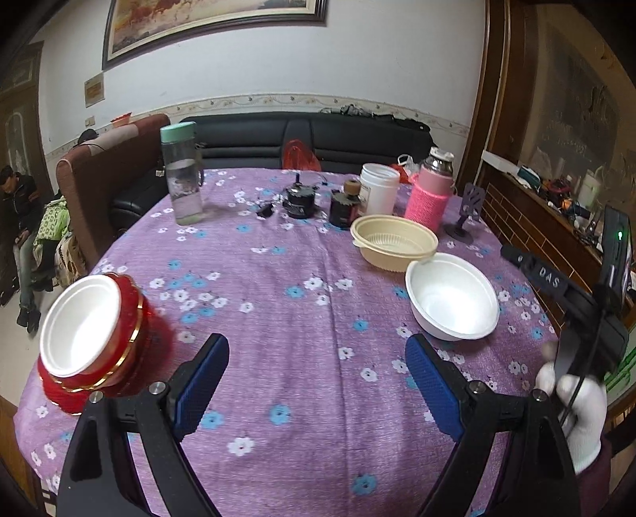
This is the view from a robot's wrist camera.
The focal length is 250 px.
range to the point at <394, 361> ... 26.8 centimetres
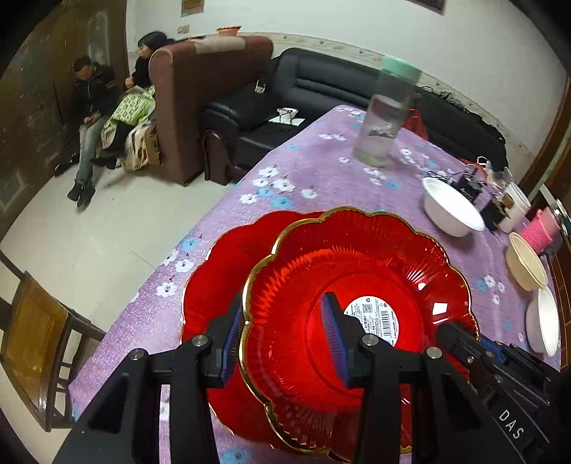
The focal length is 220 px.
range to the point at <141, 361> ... 6.0 centimetres
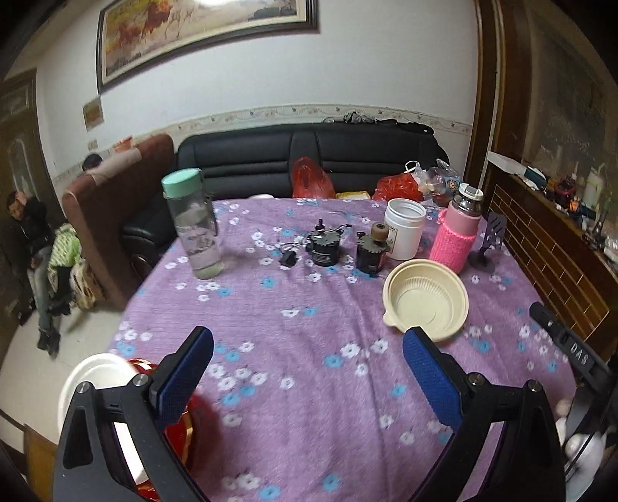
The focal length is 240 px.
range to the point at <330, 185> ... 101.7 centimetres
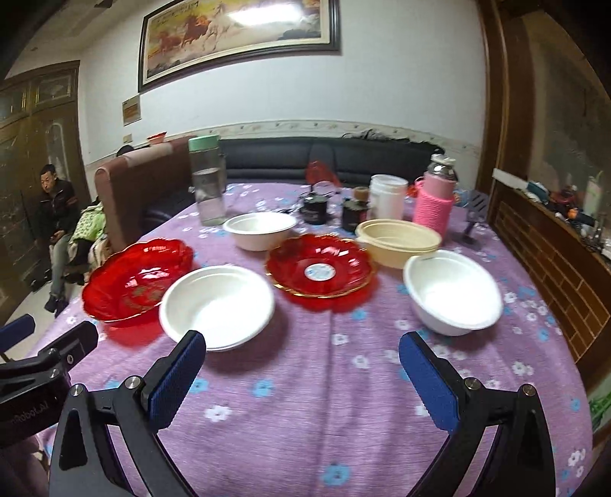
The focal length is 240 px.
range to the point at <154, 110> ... 155.8 centimetres
